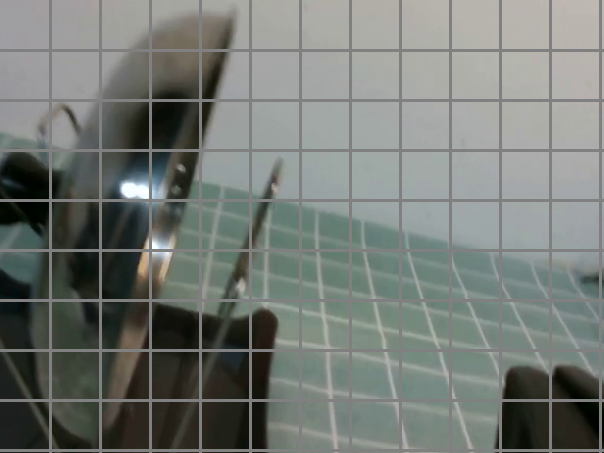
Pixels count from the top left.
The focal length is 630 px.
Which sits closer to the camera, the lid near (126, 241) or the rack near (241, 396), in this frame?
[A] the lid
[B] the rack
[A] the lid
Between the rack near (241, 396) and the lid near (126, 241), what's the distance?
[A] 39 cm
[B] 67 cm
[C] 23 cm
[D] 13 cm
[C] 23 cm
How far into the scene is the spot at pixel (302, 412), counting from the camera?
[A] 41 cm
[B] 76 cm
[A] 41 cm
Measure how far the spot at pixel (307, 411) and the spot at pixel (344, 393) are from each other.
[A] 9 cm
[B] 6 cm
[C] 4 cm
[C] 4 cm
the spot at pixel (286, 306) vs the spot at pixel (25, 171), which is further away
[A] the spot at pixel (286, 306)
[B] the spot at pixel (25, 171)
[A] the spot at pixel (286, 306)
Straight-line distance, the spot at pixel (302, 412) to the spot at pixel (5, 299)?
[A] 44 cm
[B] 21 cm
[B] 21 cm
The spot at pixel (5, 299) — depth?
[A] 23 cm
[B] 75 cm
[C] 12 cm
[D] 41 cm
[D] 41 cm
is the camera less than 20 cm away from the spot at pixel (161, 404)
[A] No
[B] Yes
[A] No
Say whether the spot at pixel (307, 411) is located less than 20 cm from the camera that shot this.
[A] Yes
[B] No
[B] No
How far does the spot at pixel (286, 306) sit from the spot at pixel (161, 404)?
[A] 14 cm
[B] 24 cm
[A] 14 cm
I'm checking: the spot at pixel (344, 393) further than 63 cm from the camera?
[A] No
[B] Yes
[A] No
